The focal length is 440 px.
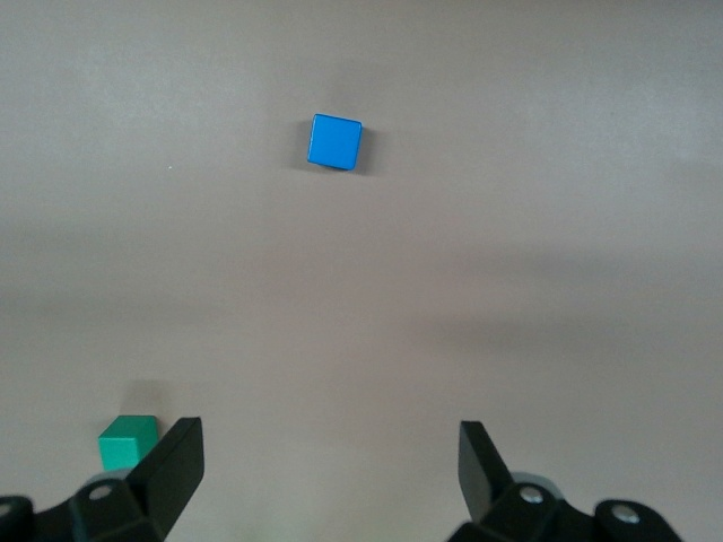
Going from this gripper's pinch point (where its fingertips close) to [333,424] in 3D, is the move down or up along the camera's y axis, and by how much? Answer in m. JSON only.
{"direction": "down", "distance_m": 0.144}

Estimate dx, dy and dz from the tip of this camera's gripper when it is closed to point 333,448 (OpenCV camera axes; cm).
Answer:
(-3.1, 18.2, 43.4)

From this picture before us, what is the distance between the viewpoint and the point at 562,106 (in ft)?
1.592

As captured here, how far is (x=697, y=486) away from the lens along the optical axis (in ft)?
2.020

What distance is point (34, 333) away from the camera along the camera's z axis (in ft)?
1.810

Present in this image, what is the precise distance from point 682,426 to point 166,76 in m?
0.786

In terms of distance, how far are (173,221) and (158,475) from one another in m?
0.450

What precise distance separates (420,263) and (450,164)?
0.397 feet

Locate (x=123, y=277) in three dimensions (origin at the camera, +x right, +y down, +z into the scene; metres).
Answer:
(-0.296, 0.005, 0.534)

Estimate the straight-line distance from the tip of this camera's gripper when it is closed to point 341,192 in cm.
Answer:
37.7

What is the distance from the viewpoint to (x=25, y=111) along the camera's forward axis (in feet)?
1.586

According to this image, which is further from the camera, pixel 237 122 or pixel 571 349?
pixel 571 349

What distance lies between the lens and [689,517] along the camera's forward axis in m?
0.630

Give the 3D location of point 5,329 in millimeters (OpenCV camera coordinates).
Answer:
(-456, 72, 550)

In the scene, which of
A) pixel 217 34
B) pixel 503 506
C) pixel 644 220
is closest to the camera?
pixel 503 506

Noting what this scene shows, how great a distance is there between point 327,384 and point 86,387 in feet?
1.044

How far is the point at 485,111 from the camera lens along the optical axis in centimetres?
48.6

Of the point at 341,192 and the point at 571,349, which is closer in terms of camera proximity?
the point at 341,192

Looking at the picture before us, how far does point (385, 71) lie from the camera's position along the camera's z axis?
1.558ft

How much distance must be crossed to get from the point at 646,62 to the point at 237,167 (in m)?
0.468

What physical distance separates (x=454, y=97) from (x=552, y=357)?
346 millimetres

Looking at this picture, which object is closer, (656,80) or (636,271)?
(656,80)

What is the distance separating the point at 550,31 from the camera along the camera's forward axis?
465mm

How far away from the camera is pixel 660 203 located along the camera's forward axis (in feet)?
1.684

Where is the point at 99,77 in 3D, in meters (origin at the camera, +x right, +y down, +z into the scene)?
(-0.290, -0.215, 0.475)

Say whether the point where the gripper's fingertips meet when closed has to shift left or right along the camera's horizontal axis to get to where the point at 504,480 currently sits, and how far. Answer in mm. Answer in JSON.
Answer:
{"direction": "right", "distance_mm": 48}

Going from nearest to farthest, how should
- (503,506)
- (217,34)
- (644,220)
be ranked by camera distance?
(503,506) < (217,34) < (644,220)
